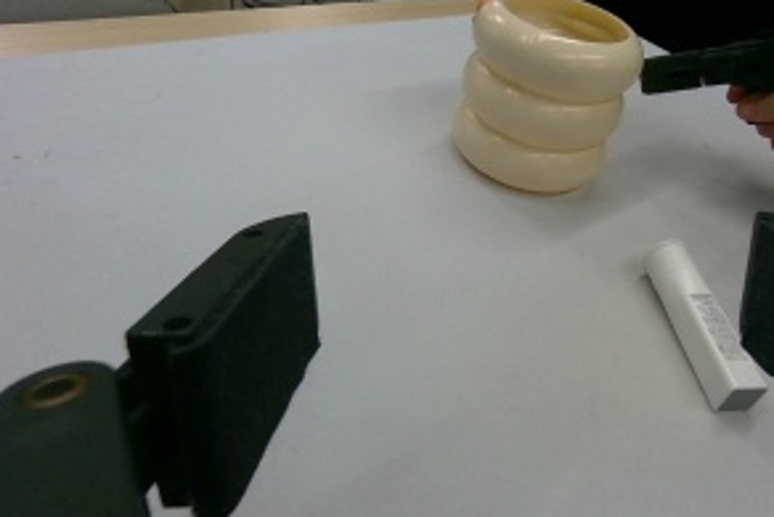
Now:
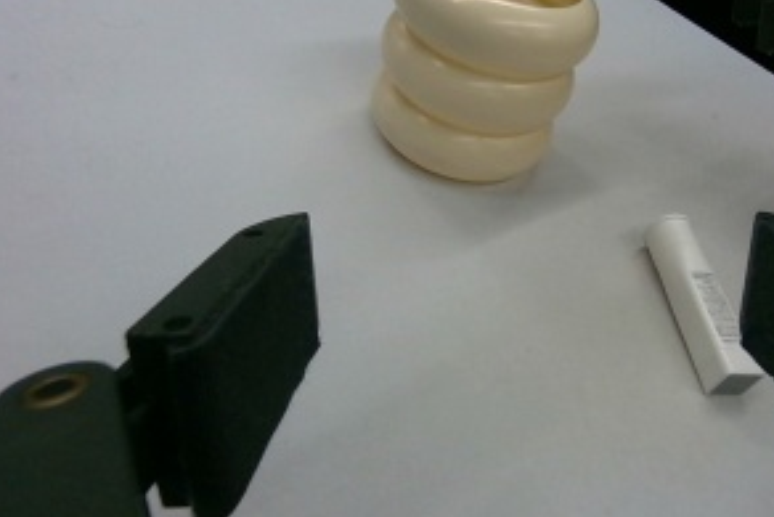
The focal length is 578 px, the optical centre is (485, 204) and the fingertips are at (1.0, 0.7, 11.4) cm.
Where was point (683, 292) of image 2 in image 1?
[684, 313]
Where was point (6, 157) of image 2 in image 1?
[43, 228]
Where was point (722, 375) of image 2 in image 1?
[727, 391]
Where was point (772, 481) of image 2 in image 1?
out of view
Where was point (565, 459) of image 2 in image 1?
[580, 480]
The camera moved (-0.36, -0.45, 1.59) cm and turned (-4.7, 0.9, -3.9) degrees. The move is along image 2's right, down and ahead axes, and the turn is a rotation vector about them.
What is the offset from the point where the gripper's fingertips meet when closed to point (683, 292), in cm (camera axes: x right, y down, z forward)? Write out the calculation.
In image 1: (684, 313)
Lens distortion: small
Corrected for the turn = (684, 313) rotated by (4.7, -0.9, 3.9) degrees = (665, 277)
Shift in x = 665 − 683 = -18 px
Pixels from centre = 665 − 485 = 180 px
Depth = (focal length × move right − pixels from centre × move ahead) / shift = (578 × (-0.36) − 180 × 1.59) / (-18) = (-208.08 − 286.2) / (-18) = -494.28 / (-18) = 27.5 cm
Right of the camera = (x − centre x) × depth / focal length = (683 − 485) × 27.5 / 578 = 9.4 cm
Down from the camera = (y − centre y) × depth / focal length = (292 − 204) × 27.5 / 578 = 4.2 cm
Offset = (right, down, depth) − fingertips = (9.4, 4.2, 27.5) − (1.0, 0.7, 11.4) = (8.4, 3.5, 16.1) cm
Would closing now pinch that exact spot? no
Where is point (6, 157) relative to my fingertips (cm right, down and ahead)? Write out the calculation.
In image 1: (43, 228)
Lens distortion: small
Corrected for the turn = (43, 228) rotated by (4.7, -0.9, 3.9) degrees = (28, 150)
Shift in x = 28 − 6 = 22 px
Pixels from centre = 28 − 485 = -457 px
Depth = (focal length × move right − pixels from centre × move ahead) / shift = (578 × (-0.36) − (-457) × 1.59) / 22 = (-208.08 − (-726.63)) / 22 = 518.55 / 22 = 23.6 cm
Right of the camera ≈ -19.8 cm
Down from the camera ≈ -1.9 cm
Offset = (right, down, depth) − fingertips = (-19.8, -1.9, 23.6) − (1.0, 0.7, 11.4) = (-20.8, -2.6, 12.2) cm
Would closing now pinch that exact spot? no
